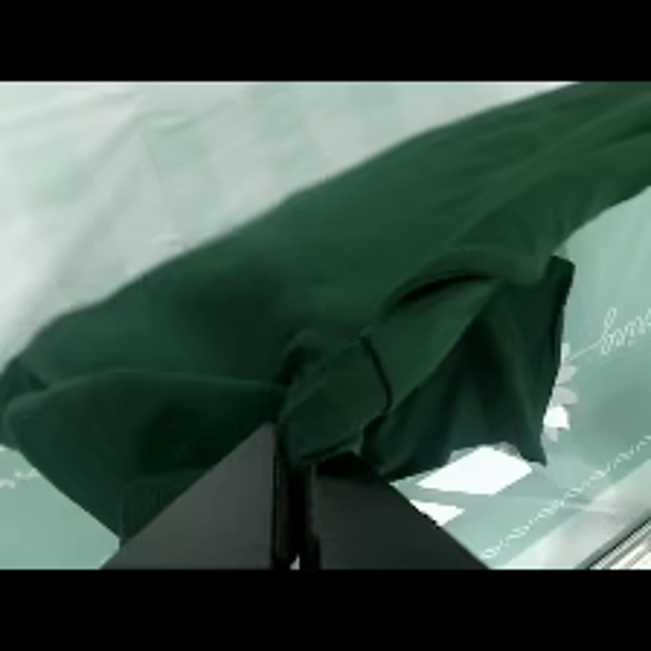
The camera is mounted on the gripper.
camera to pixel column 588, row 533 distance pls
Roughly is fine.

Pixel column 588, row 533 sits about 62 cm away.

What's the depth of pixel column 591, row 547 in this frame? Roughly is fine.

It's 62 cm away.

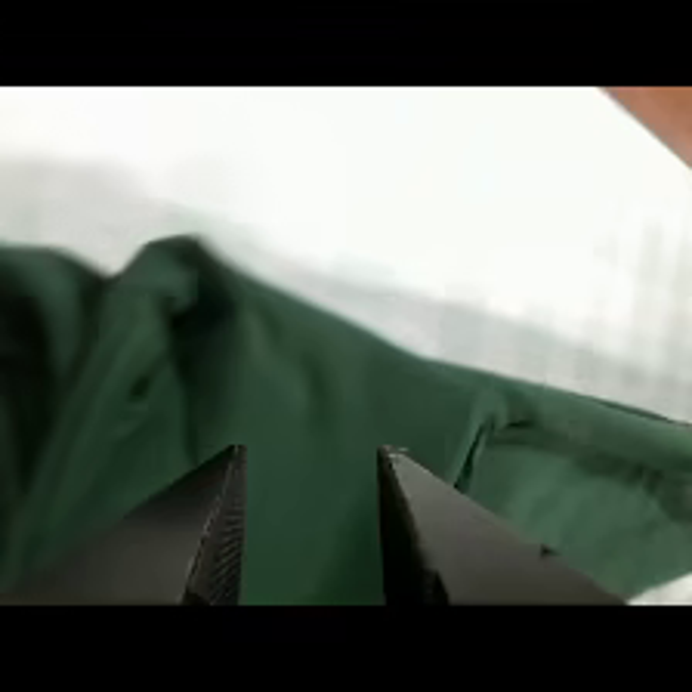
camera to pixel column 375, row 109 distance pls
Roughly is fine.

Pixel column 375, row 109 sits about 30 cm away.

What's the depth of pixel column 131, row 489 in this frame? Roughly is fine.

It's 24 cm away.

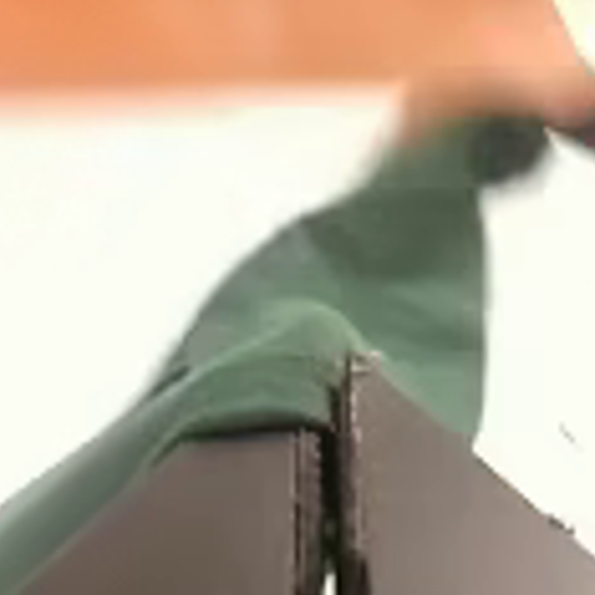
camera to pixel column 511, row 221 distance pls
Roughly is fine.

Pixel column 511, row 221 sits about 140 cm away.

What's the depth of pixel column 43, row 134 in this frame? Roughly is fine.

It's 96 cm away.

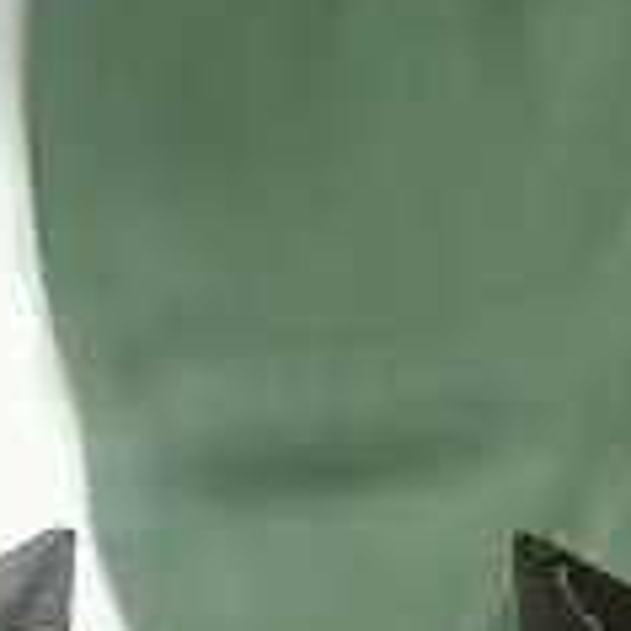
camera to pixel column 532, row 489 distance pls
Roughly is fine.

Pixel column 532, row 489 sits about 32 cm away.

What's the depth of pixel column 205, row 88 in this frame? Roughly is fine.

It's 21 cm away.

